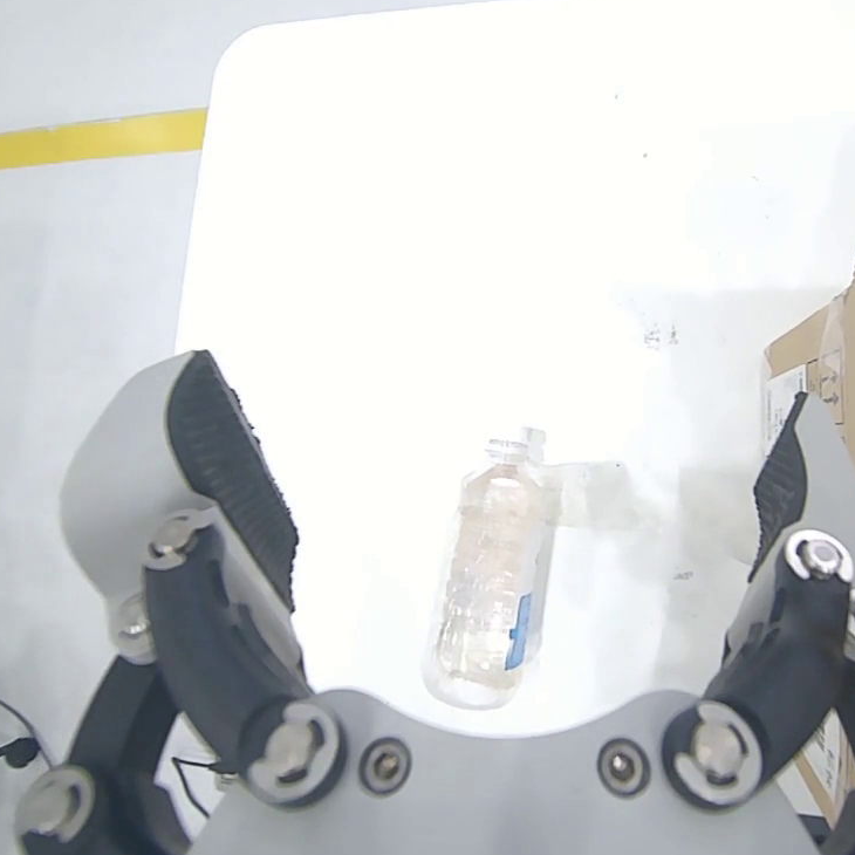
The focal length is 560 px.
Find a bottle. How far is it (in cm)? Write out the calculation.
Position in the image: (486, 604)
Endpoints: (466, 706), (525, 429)
Size in pixels = √((525 - 466)² + (706 - 429)²) = 283 px
Real size ≈ 20.7 cm
Depth = focal length · real size / size in pixels = 560 · 20.7 / 283 = 41.0 cm
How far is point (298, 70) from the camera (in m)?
0.487
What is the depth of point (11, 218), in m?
1.314
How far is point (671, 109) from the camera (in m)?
0.420
